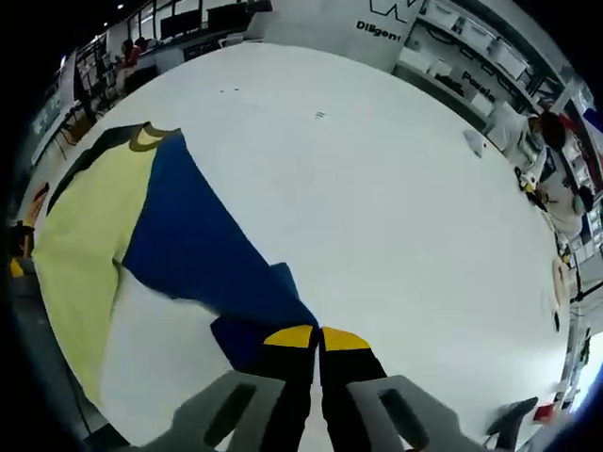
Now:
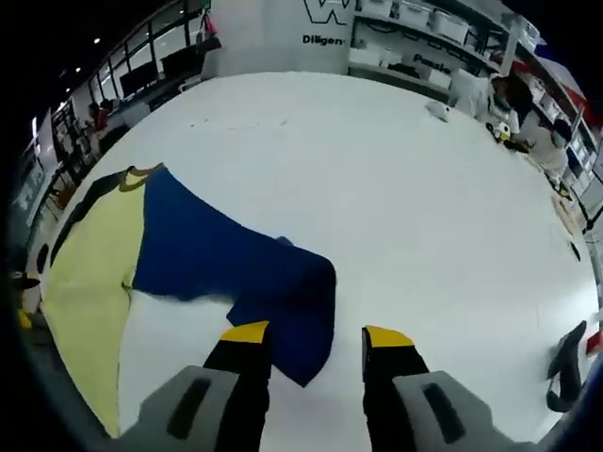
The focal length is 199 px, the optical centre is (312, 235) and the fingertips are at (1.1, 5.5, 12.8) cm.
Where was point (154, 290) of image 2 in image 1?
[143, 274]
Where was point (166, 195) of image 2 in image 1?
[175, 168]
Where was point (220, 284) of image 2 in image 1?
[207, 292]
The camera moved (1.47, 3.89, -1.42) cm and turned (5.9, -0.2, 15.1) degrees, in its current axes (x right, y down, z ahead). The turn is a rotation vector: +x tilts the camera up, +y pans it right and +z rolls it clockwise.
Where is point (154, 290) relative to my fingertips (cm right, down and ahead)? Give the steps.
In image 1: (143, 274)
Lens distortion: too large to triangulate
Depth ≈ 14.8 cm
Right of the camera ≈ -15.9 cm
Down from the camera ≈ 5.6 cm
Offset = (right, down, depth) - fingertips = (-15.9, 5.6, 14.8) - (1.1, 5.5, 12.8) = (-17.0, 0.1, 2.0) cm
If I closed now, would that point be between the fingertips? no
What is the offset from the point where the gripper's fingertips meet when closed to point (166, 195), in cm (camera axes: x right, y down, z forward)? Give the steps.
In image 1: (175, 168)
Lens distortion: too large to triangulate
Depth ≈ 21.9 cm
Right of the camera ≈ -20.4 cm
Down from the camera ≈ -5.6 cm
Offset = (right, down, depth) - fingertips = (-20.4, -5.6, 21.9) - (1.1, 5.5, 12.8) = (-21.5, -11.1, 9.1) cm
If I closed now, would that point be between the fingertips? no
